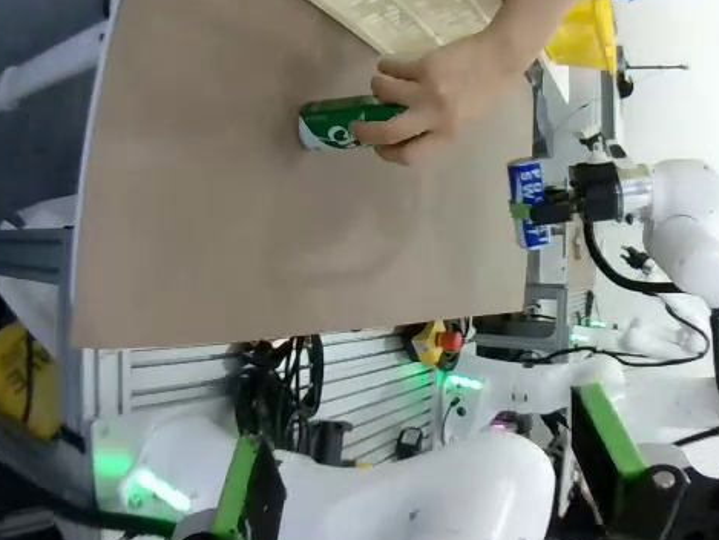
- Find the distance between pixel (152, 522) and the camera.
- around 47.4 cm
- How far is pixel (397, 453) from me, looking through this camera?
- around 108.0 cm
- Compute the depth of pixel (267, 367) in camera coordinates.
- around 69.5 cm
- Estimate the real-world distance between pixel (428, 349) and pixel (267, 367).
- around 44.8 cm
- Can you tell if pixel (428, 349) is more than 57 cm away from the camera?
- yep
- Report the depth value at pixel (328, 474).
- around 49.3 cm
